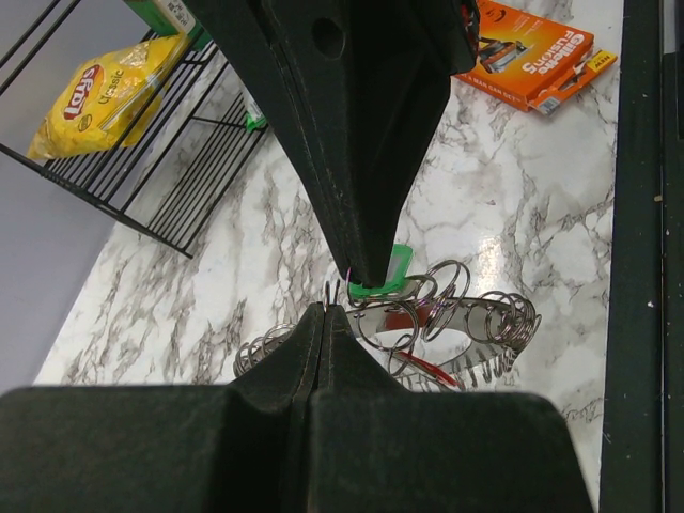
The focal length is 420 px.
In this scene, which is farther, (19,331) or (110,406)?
(19,331)

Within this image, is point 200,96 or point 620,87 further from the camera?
point 200,96

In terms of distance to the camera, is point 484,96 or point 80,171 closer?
point 484,96

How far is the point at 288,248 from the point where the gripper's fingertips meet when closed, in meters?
0.373

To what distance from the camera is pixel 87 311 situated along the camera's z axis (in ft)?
2.052

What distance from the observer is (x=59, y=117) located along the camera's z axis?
0.532 meters

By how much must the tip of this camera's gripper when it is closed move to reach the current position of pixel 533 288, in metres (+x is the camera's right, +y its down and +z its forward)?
(0.177, 0.005, 0.228)

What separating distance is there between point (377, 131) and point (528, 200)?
33.3 cm

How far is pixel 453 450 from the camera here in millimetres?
31

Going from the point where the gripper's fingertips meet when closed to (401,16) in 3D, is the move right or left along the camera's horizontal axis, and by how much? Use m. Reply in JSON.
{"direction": "right", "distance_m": 0.023}

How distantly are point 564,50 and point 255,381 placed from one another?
51.1 centimetres

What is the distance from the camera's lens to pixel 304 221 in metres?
0.523

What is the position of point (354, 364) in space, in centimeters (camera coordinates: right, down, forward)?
(0.2, 2.2, 9.1)

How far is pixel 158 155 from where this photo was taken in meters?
0.700

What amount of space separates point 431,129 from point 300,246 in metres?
0.369

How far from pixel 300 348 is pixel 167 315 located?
1.660 ft

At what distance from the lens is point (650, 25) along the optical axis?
44.6cm

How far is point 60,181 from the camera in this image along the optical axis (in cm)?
49.0

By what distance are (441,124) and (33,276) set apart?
61.1 cm

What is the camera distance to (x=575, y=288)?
0.363 m

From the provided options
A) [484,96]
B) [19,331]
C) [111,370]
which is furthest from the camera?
[19,331]

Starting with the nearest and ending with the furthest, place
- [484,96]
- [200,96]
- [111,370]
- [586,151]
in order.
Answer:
[586,151] < [484,96] < [111,370] < [200,96]

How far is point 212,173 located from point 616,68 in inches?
20.86

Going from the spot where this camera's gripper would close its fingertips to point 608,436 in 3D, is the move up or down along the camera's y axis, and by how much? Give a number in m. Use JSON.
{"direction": "down", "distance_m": 0.113}

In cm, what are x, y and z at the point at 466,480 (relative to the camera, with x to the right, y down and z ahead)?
(0.9, 1.6, 3.0)

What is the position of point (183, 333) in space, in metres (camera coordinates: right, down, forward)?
(-0.204, 0.091, 0.526)

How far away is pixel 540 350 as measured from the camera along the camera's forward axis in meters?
0.353
